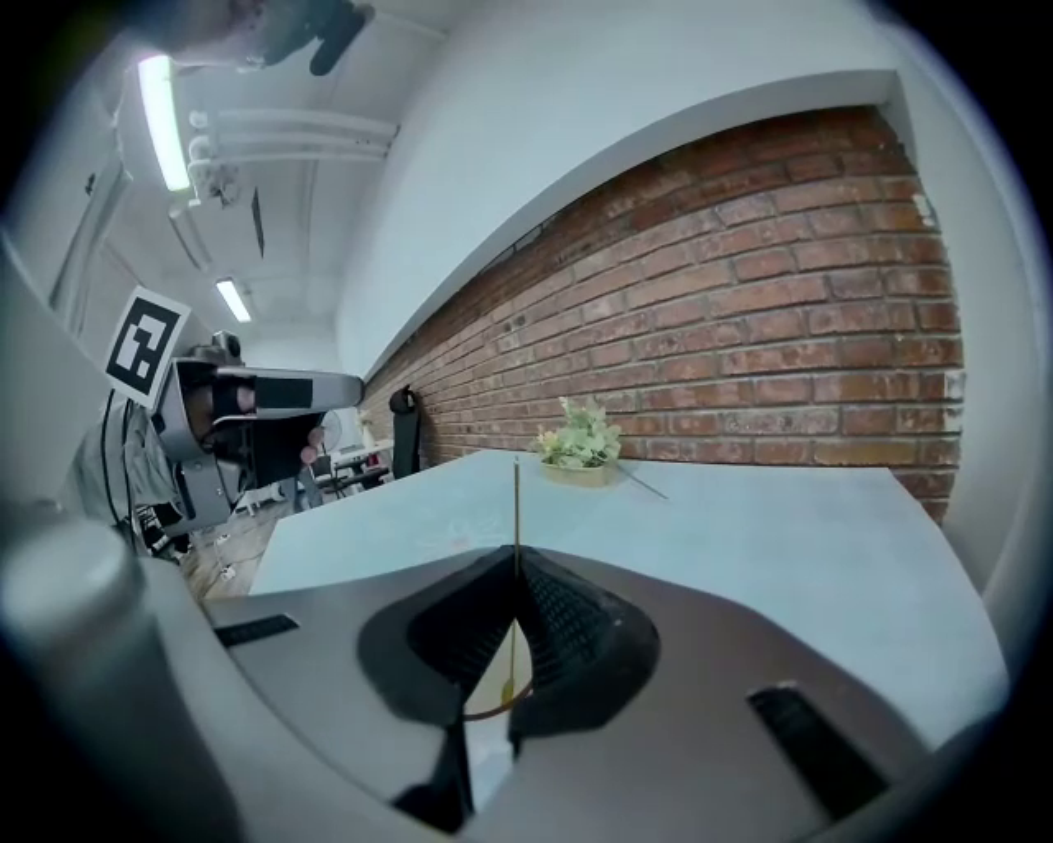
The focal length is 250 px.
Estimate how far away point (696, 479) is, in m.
0.410
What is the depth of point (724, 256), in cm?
34.2
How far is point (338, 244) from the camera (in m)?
2.085
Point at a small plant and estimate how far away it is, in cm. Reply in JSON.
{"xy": [586, 443], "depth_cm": 50.2}
